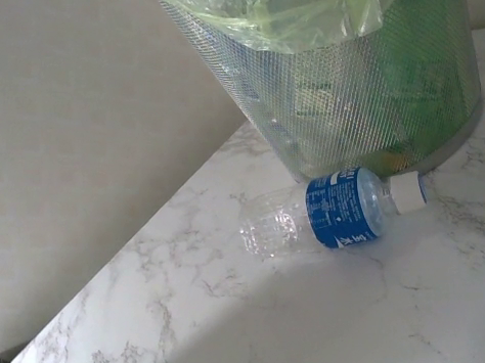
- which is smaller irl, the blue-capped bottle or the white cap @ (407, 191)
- The white cap.
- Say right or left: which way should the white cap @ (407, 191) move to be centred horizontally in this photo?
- Left.
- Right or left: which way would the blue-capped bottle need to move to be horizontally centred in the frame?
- Left.
